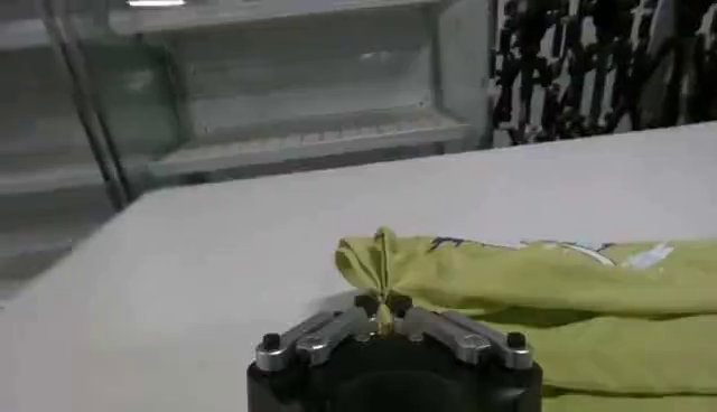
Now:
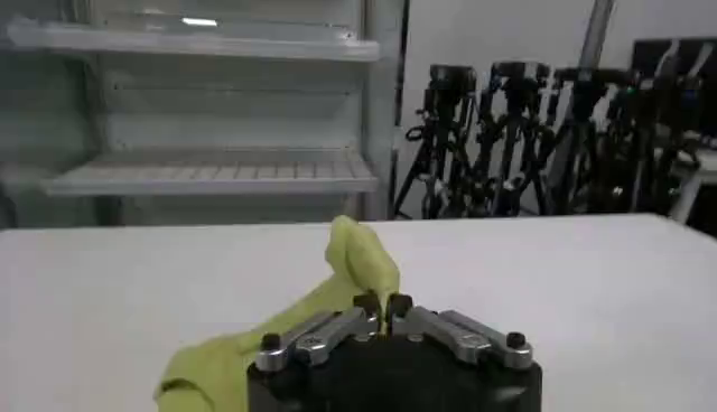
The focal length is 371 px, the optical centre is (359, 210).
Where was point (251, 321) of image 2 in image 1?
[432, 233]
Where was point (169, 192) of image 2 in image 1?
[262, 161]
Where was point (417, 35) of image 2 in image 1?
out of view
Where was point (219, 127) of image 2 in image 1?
[292, 98]
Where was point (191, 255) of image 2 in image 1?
[333, 191]
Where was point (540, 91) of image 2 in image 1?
[633, 10]
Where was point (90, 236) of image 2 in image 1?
[228, 187]
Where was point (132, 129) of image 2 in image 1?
[212, 111]
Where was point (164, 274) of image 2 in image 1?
[318, 207]
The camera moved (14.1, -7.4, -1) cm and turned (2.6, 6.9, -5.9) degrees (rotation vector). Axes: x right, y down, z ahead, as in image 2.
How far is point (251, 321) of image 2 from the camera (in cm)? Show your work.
In image 1: (432, 233)
Lens distortion: small
Without the rotation = (432, 233) rotated by (-2.6, -6.9, 5.9) degrees = (383, 254)
Shift in x = 383 - 251 = 132 px
Pixels from centre = 383 - 359 = 24 px
Depth = (focal length · move right - pixels from centre · move ahead) / shift = (371 · 14.1 - 24 · (-1)) / 132 = (5231.1 - (-24)) / 132 = 5255.1 / 132 = 39.8 cm
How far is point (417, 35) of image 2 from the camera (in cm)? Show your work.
In image 1: out of view, so can't triangulate
Depth ≈ 149.5 cm
